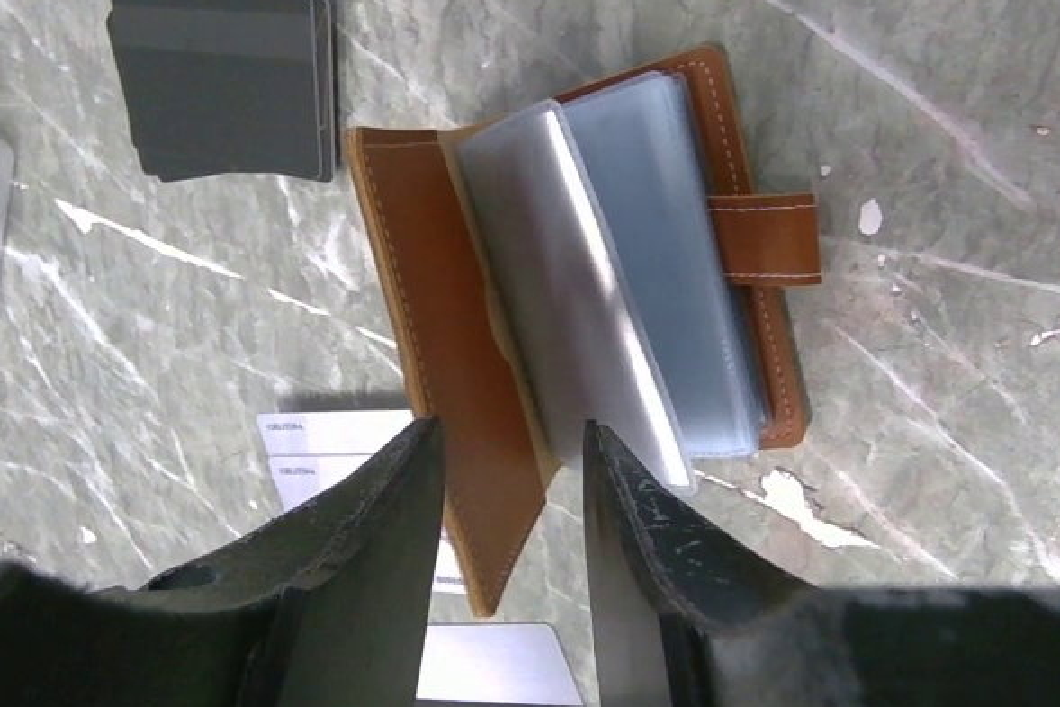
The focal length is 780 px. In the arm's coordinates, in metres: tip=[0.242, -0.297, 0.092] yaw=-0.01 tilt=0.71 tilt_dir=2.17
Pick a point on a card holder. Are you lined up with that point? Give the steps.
Card holder: at (459, 353)
Spot straight below the gripper: (600, 365)
Offset right in the picture ≈ -0.028 m
Offset up in the picture ≈ 0.005 m
Picture right, in the arm's axes = (cos(yaw), sin(yaw)) = (cos(-0.01), sin(-0.01)) = (1.000, -0.010)
Picture up, in the arm's axes = (-sin(yaw), cos(yaw)) = (0.010, 1.000)
Move = offset right · picture right + offset up · picture up = -0.028 · (1.000, -0.010) + 0.005 · (0.010, 1.000) = (-0.028, 0.005) m
Target = tip + move = (0.242, -0.297) + (-0.028, 0.005) = (0.214, -0.292) m
Length of the move = √((-0.028)² + 0.005²) = 0.028 m
Lined up (within 0.02 m)? 0.028 ≥ 0.02, so no
